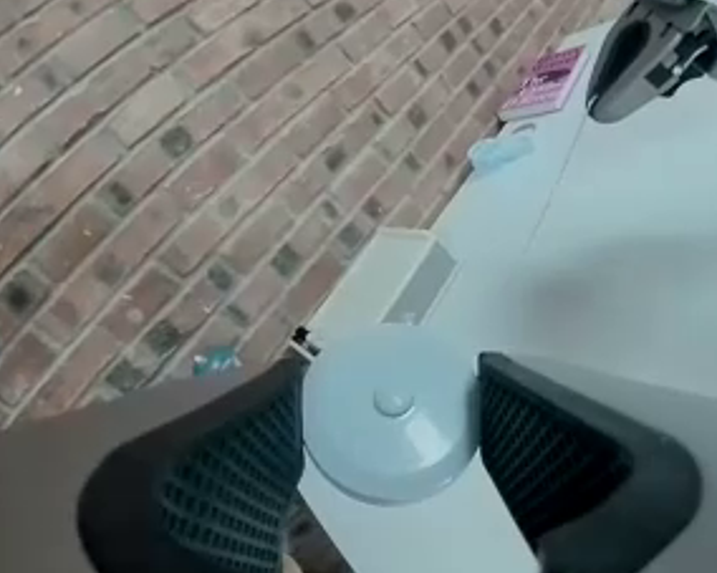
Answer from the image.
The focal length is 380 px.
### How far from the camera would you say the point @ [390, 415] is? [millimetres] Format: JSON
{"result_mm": 97}

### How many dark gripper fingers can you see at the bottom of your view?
There are two dark gripper fingers at the bottom of the view.

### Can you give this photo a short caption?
A gripper holds a round, pale-blue object with a central button above a white surface and a brick floor.

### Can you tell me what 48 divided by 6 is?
Eight

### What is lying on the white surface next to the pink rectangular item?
A pale-blue, see-through object

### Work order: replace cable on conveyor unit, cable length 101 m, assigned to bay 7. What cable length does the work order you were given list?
The work order lists a cable length of 101 m.

